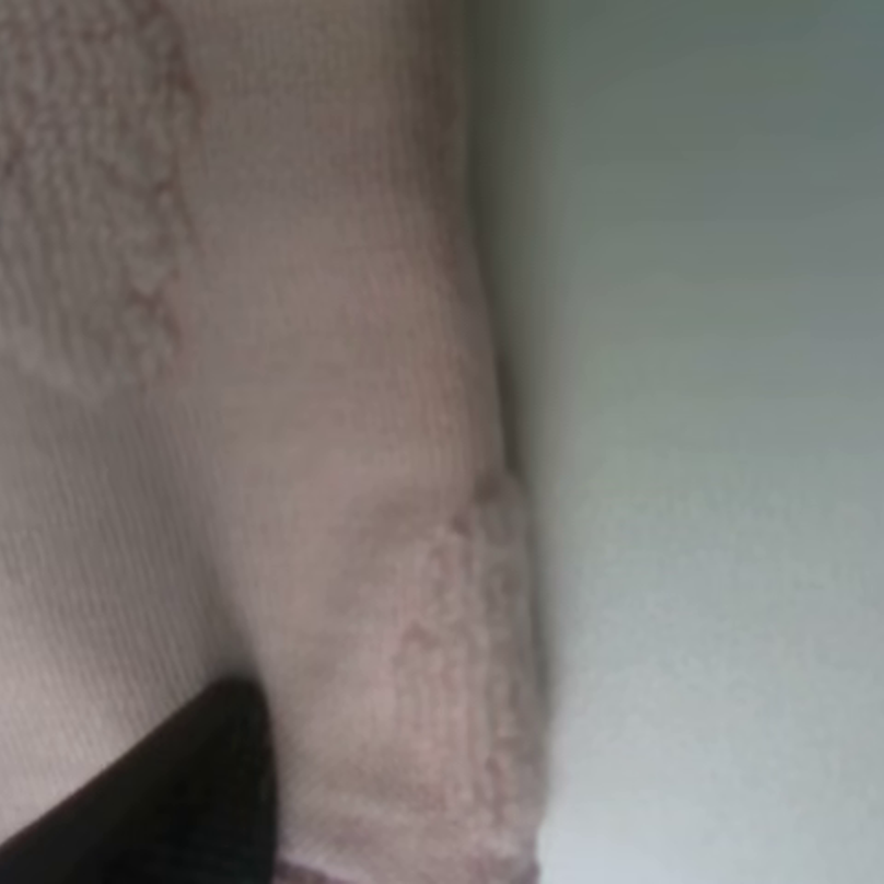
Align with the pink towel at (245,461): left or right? left
